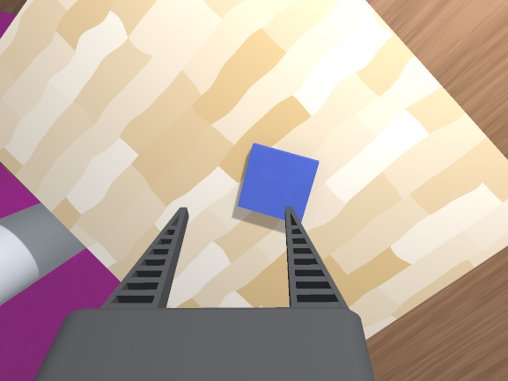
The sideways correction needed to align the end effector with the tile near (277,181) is 2.2 centimeters to the right.
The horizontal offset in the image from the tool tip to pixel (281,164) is 2.5 centimeters to the right.
